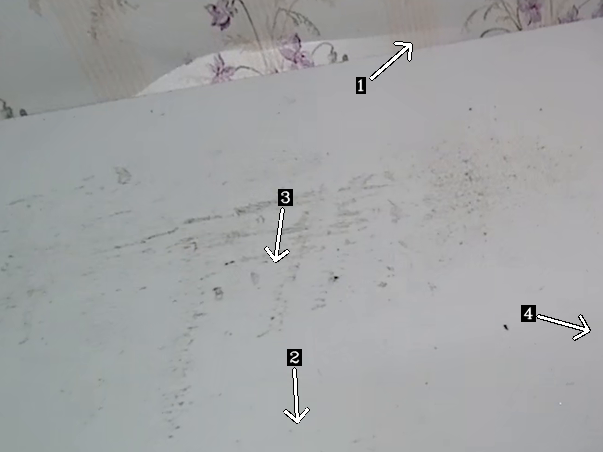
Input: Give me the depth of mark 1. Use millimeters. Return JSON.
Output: {"result_mm": 531}
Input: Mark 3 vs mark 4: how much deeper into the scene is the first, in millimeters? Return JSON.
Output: {"result_mm": 94}
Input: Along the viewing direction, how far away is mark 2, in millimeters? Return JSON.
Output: {"result_mm": 267}
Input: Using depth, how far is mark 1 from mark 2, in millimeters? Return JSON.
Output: {"result_mm": 349}
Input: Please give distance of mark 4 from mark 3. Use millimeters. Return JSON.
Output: {"result_mm": 167}
